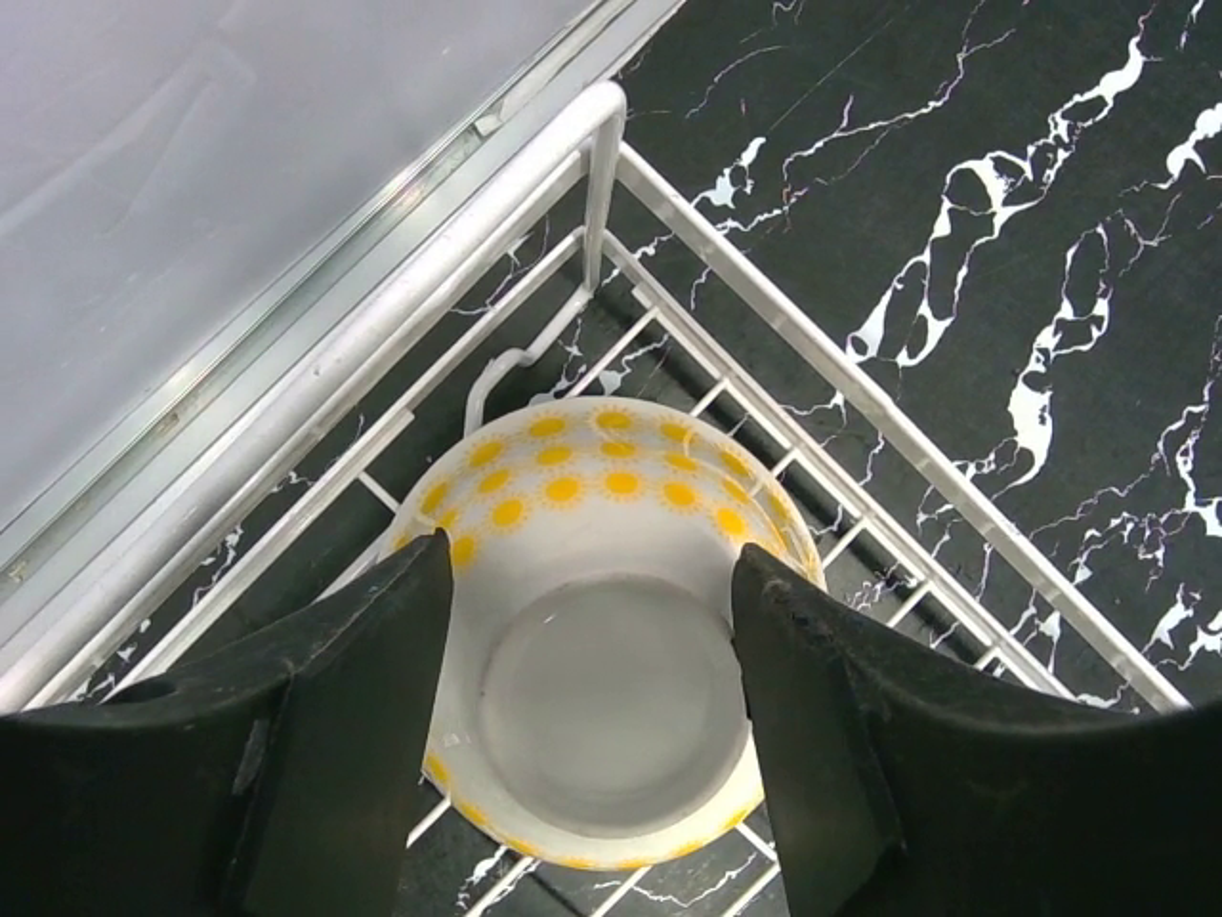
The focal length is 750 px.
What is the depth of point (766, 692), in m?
0.116
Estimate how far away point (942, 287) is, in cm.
24.4
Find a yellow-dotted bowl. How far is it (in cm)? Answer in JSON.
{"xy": [592, 730], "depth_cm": 14.2}
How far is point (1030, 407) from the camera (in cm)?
24.7
